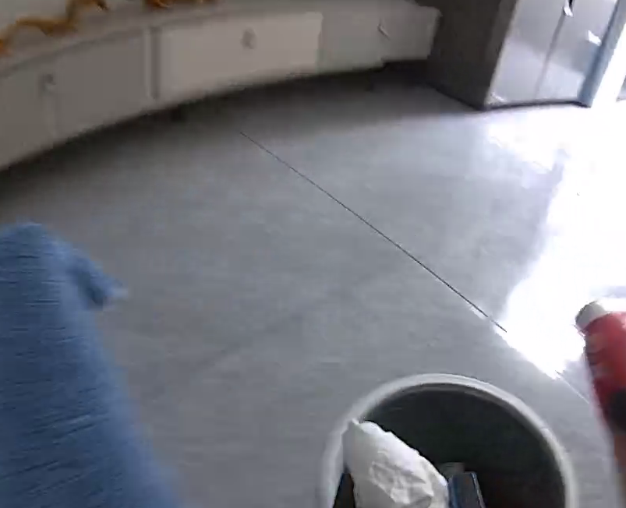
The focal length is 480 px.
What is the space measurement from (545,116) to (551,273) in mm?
1320

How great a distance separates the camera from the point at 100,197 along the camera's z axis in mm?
1216

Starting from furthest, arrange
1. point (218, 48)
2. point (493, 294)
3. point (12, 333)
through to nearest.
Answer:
point (218, 48) → point (493, 294) → point (12, 333)

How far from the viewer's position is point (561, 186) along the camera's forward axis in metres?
1.458

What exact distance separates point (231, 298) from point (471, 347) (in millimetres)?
468

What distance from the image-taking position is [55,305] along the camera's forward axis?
24.5 centimetres

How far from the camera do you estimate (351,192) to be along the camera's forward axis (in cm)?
126.3

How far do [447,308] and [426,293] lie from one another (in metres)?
0.058

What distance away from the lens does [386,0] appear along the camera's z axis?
1.717 metres

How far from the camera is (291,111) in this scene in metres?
1.701

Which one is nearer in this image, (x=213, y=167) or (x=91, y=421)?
(x=91, y=421)

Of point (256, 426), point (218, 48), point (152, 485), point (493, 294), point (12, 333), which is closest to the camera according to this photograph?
point (152, 485)

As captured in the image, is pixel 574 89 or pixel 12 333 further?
pixel 574 89

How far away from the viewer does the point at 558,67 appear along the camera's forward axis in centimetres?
198.2

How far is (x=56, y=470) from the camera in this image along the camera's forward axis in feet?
0.549

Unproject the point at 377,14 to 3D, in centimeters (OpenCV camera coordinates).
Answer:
(19.7, -92.8, 166.3)

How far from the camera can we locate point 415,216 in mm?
1192

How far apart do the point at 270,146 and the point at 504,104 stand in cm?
113.2

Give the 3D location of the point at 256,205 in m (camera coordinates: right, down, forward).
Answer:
(-0.140, -0.123, 1.185)

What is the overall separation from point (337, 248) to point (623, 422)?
0.925 m

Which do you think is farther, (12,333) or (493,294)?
(493,294)

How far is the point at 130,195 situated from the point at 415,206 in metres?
0.753

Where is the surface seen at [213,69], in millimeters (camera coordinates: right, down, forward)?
(-330, -595, 1435)
